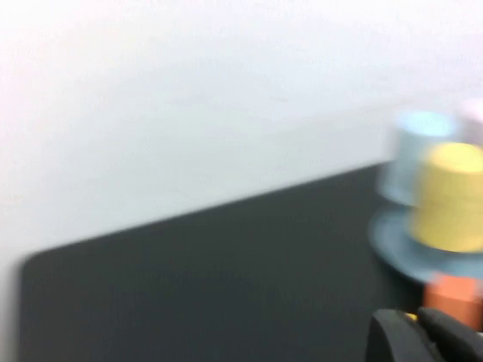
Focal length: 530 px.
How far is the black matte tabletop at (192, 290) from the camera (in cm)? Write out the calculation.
Real span ≈ 43.2 cm
Endpoints: (19, 290), (420, 290)
Span in the image = 420 - 19 = 401 px
Depth = focal length × real span / span in the image = 530 × 43.2 / 401 = 57.1 cm
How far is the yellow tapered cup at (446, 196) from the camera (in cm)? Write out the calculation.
Real span ≈ 10.8 cm
Endpoints: (446, 142), (446, 250)
Span in the image = 250 - 142 = 108 px
Depth = focal length × real span / span in the image = 530 × 10.8 / 108 = 53.0 cm
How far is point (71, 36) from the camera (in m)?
0.53
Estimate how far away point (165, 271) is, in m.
0.60
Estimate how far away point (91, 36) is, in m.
0.54
